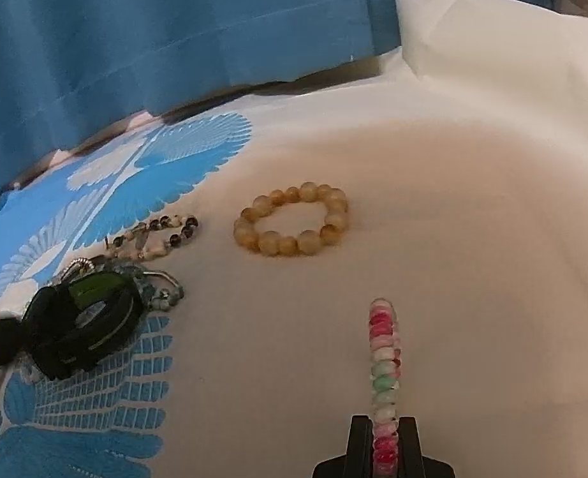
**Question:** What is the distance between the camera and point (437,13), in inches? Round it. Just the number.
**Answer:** 14

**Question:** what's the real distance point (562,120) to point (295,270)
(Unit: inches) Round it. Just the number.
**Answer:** 9

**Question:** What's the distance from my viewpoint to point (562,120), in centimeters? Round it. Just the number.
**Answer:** 24

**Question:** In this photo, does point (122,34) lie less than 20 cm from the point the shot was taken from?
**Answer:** No

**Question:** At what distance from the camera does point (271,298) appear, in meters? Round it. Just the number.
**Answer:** 0.18

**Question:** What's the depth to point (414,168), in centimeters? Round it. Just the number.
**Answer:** 25

